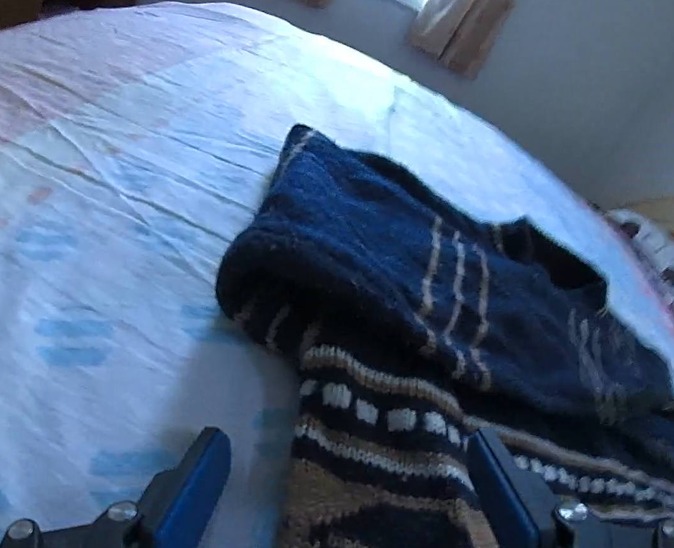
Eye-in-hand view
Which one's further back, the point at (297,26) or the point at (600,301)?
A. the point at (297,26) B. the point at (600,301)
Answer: A.
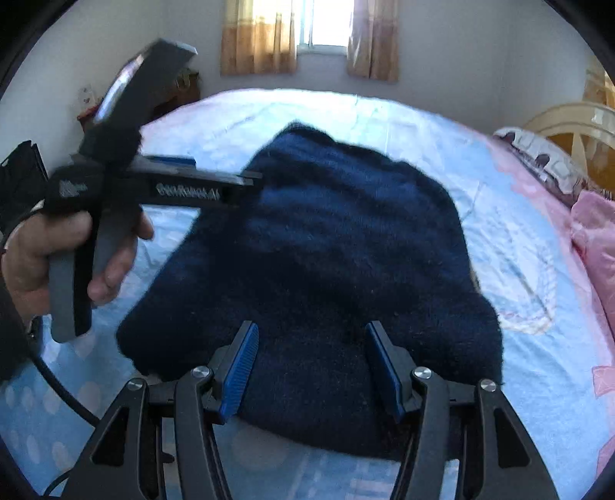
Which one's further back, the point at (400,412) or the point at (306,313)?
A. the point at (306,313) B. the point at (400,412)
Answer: A.
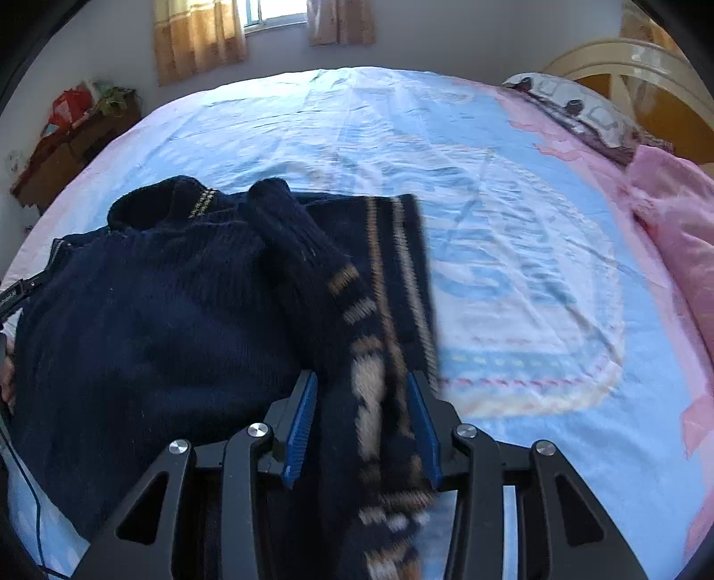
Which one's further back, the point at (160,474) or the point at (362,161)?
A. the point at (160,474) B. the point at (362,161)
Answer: B.
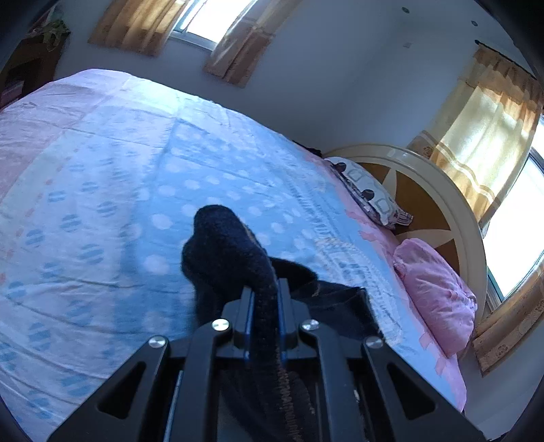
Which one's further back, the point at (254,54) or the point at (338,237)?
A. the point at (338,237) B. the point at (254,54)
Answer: B.
